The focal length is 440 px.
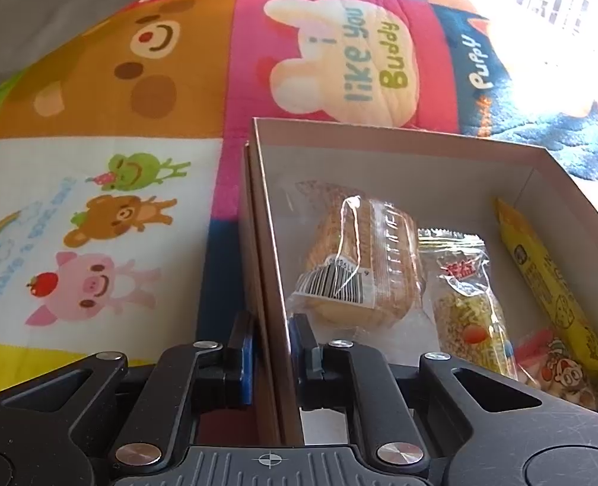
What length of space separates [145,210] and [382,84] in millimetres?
218

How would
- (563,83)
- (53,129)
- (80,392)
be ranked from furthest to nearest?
(563,83), (53,129), (80,392)

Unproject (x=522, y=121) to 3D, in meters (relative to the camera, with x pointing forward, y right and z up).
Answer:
(0.371, 0.213, 0.111)

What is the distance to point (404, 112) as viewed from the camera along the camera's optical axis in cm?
35.0

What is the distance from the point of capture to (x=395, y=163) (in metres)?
0.24

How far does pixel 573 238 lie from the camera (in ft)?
0.76

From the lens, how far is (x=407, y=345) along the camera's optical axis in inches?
7.02

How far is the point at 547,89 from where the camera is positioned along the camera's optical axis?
387 mm

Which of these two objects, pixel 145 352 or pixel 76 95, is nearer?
pixel 145 352

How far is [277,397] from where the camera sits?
4.75 inches

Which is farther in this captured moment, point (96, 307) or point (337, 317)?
point (96, 307)

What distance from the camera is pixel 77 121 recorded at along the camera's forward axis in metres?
0.30

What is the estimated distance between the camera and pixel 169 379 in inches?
3.22

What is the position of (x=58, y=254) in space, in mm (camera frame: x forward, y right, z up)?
(226, -136, -8)

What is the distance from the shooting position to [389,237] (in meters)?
0.21

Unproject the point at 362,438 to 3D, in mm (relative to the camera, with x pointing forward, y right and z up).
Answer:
(67, 11, -32)

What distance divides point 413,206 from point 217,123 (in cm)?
16.2

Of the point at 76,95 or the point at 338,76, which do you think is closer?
the point at 76,95

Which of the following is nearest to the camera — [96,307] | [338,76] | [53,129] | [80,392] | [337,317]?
[80,392]

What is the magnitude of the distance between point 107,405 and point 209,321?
0.429 feet

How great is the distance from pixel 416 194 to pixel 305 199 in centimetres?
7.4

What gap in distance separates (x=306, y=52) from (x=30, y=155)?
23.6 centimetres

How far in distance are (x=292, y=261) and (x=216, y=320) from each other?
46mm
